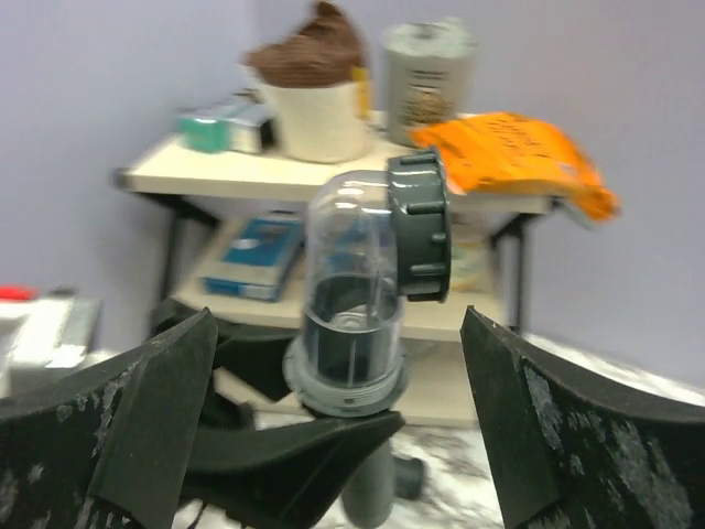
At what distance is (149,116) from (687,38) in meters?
0.713

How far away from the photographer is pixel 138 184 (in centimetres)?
49.5

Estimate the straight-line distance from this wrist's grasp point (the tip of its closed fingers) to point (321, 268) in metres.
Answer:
0.047

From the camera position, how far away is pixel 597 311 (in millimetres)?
788

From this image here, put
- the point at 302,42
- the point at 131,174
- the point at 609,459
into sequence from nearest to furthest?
1. the point at 609,459
2. the point at 302,42
3. the point at 131,174

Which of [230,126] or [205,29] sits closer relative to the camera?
[230,126]

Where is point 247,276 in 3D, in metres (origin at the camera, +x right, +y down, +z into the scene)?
(-0.151, 0.013, 0.606)

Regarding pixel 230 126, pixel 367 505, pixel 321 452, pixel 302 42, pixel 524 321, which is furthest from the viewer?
pixel 524 321

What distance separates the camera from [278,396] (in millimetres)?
284

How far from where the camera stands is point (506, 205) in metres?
0.445

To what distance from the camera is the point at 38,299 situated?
0.170 m

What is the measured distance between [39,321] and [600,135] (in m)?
0.711

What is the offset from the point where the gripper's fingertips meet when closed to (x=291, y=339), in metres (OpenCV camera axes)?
(-0.032, 0.024, 0.111)

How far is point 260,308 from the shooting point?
600 mm

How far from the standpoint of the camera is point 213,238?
2.398 feet

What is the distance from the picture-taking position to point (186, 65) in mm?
638

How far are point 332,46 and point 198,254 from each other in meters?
0.408

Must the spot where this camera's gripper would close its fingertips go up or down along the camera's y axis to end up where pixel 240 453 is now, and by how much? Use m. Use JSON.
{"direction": "down", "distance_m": 0.061}

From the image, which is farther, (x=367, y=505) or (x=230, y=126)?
(x=230, y=126)

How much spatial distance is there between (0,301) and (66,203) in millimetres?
451

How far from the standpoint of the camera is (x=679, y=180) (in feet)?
2.011

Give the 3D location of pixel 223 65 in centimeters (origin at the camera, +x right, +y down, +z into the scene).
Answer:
(-21.6, -32.9, 70.2)

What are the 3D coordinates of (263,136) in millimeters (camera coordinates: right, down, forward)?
(-111, -158, 523)

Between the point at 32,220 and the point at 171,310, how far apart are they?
406 mm

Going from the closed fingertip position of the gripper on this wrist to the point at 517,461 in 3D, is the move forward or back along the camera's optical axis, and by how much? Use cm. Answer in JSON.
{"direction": "back", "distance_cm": 5.0}

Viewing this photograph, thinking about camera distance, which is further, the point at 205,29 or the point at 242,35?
the point at 242,35

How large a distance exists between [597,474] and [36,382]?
0.557 feet
